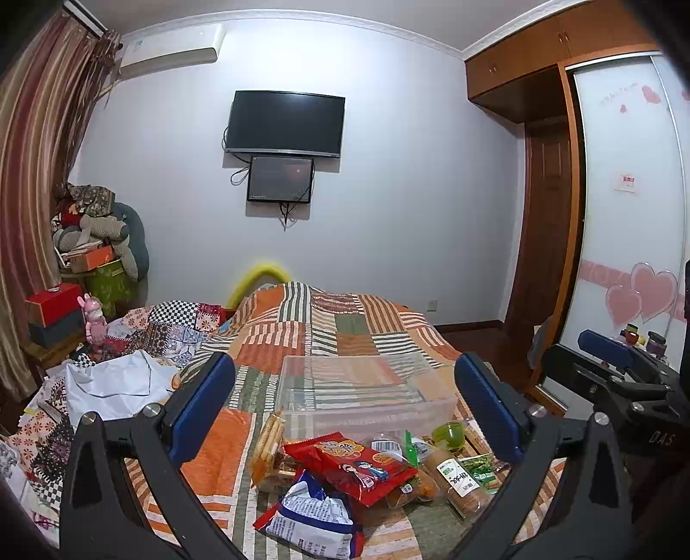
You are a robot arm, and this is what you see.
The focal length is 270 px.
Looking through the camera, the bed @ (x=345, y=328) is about 0.839 m away.
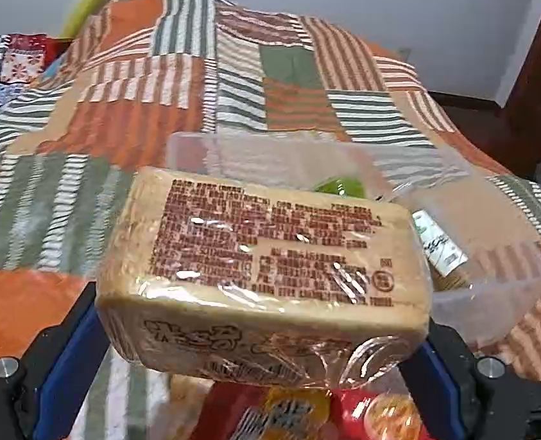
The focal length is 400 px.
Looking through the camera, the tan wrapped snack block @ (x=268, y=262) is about 0.083 m away.
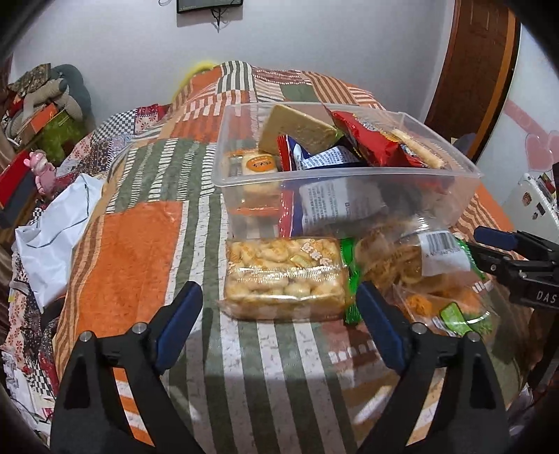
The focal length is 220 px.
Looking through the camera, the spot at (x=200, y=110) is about 0.419 m away.
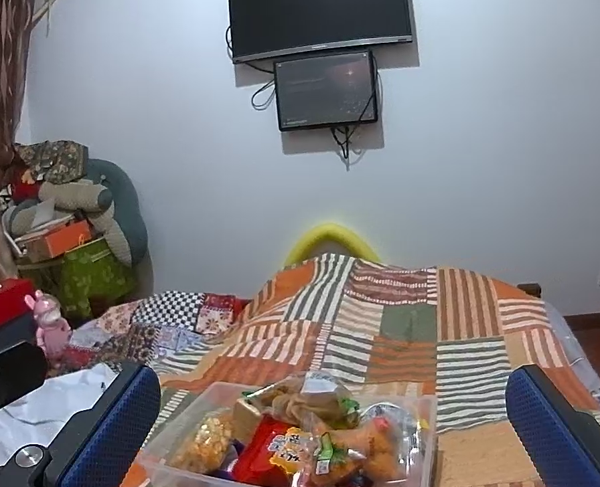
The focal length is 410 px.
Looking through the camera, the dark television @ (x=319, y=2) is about 1.434 m away.
